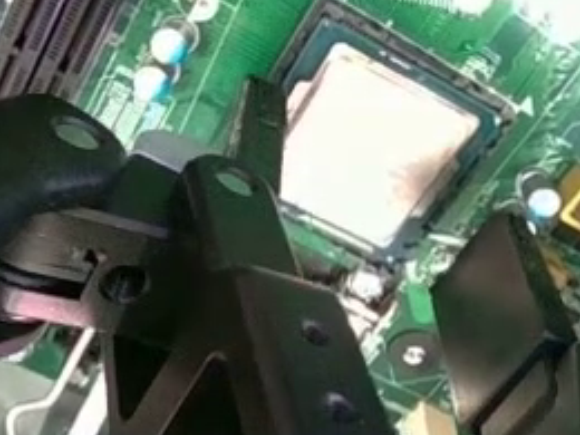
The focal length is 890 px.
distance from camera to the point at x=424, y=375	19.8 centimeters
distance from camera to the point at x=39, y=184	9.6 centimeters
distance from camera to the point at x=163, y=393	9.9 centimeters
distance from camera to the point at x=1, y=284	10.2 centimeters
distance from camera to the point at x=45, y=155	10.0 centimeters
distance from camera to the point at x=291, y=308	8.9 centimeters
